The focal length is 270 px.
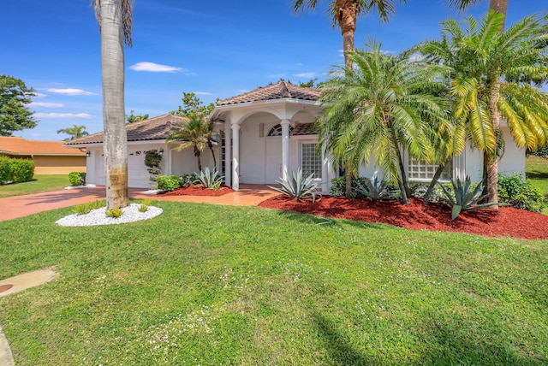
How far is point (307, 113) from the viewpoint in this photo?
54.4 feet

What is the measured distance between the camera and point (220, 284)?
4668 mm

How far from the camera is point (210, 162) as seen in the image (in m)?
20.9

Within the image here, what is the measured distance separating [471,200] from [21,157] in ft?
156

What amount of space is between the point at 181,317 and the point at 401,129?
7225 mm

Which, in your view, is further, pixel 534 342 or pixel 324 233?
pixel 324 233

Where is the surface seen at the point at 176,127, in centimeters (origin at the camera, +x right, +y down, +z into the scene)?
(-670, -381, 1880)

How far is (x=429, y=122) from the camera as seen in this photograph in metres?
8.55

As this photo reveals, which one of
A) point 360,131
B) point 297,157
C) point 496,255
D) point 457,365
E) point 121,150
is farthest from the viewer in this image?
point 297,157

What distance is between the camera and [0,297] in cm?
452

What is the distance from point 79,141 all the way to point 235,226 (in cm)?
2140

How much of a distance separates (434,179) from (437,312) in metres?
7.50

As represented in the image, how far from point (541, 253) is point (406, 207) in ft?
13.4

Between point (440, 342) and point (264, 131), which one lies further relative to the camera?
point (264, 131)

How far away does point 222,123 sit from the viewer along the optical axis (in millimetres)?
17562

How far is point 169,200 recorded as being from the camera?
1326cm

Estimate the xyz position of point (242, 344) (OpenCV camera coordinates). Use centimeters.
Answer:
(-38, 197, 333)

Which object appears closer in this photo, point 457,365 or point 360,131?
point 457,365

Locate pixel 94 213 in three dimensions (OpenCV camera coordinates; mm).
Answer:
(-6465, 1096, 9820)

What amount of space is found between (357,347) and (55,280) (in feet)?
17.4

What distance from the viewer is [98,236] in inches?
296

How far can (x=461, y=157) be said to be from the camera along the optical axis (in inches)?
467

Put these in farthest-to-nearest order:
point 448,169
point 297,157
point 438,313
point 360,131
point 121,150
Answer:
point 297,157 → point 448,169 → point 121,150 → point 360,131 → point 438,313
